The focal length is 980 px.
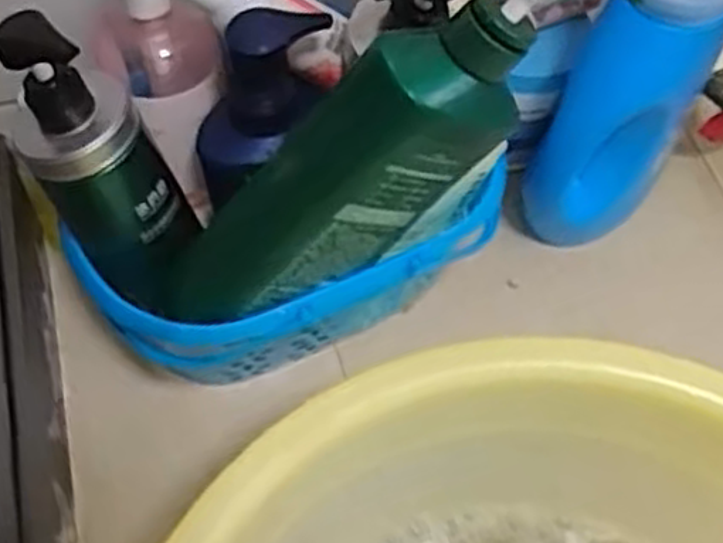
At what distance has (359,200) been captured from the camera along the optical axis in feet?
1.505

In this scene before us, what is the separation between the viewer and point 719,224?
71.5 cm

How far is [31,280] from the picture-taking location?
0.650m

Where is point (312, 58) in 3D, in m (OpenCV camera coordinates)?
(-0.026, -0.113, 0.508)

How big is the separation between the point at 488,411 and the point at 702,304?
26.6cm

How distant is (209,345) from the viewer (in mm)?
517

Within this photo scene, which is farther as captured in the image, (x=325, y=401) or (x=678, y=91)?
(x=678, y=91)

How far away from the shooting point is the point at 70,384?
0.619 metres

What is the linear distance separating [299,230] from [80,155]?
11.5 cm

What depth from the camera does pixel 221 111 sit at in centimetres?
53.7

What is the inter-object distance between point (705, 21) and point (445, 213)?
0.563 feet

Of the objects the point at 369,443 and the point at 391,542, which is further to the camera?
the point at 391,542

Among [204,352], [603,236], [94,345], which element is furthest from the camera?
[603,236]

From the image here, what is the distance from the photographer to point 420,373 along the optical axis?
46.5 cm

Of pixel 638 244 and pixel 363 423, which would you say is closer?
pixel 363 423

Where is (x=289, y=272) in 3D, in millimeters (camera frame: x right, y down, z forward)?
(-37, 0, 493)

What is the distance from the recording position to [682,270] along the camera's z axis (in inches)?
27.25

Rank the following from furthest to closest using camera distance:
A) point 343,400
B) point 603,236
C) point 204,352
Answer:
point 603,236 > point 204,352 > point 343,400

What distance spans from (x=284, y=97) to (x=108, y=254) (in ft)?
0.433

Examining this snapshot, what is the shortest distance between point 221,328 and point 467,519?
6.84 inches

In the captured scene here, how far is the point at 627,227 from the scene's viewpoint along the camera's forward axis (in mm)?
704

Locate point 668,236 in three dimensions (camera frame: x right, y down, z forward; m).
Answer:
(0.211, -0.027, 0.704)

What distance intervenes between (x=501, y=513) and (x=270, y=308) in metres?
0.172
